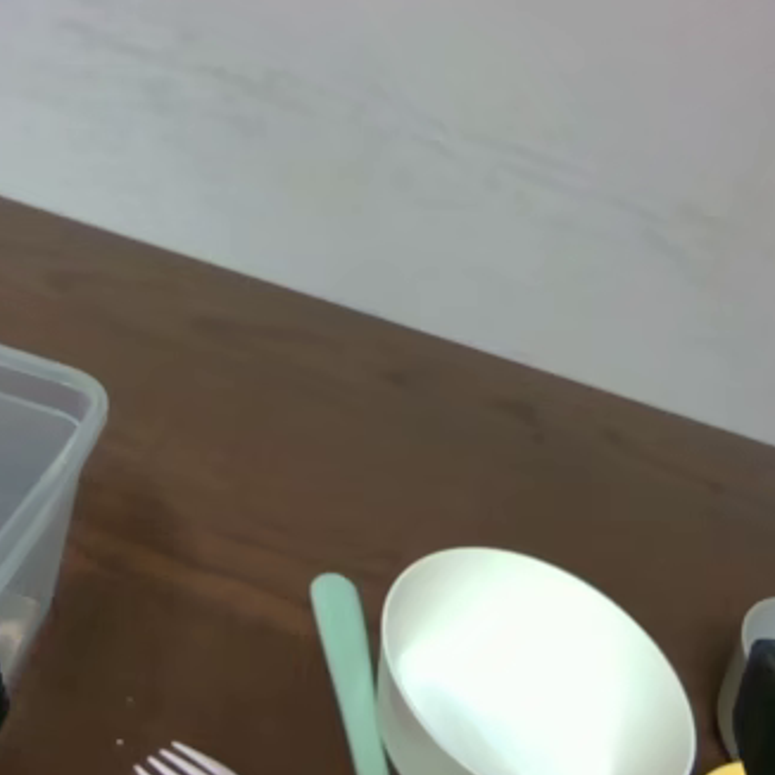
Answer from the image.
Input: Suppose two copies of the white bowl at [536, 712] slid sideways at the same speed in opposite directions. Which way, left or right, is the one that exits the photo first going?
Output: Right
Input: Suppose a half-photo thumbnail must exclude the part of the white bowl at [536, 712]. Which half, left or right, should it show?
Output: Left
